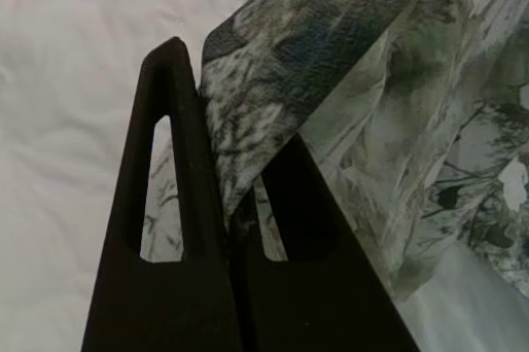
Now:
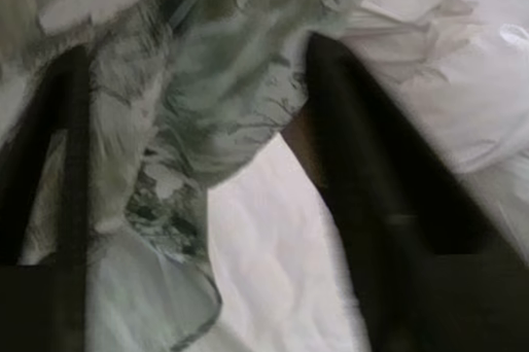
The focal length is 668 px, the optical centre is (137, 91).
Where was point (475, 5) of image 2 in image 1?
out of view
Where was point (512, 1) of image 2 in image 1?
out of view
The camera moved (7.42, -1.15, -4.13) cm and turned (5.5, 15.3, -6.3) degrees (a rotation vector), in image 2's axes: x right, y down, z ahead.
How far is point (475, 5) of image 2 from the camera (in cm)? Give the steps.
Match in image 1: out of view, so can't triangulate
Depth ≈ 101.7 cm
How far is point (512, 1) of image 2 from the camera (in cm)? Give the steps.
Match in image 1: out of view, so can't triangulate
Depth ≈ 100.8 cm
